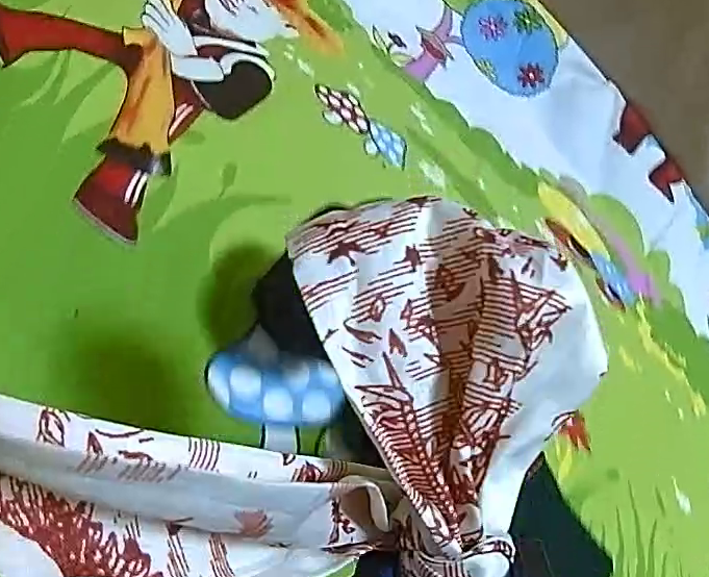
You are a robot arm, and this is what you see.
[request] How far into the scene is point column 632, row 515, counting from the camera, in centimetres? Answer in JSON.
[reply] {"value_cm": 30.4}
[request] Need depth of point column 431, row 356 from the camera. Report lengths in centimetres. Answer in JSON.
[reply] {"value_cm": 10.1}
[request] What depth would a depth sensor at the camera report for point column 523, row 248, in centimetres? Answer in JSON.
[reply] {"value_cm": 10.7}
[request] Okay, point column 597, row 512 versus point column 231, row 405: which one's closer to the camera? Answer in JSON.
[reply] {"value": "point column 231, row 405"}
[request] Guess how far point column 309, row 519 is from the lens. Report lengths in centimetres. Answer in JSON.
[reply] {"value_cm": 10.5}
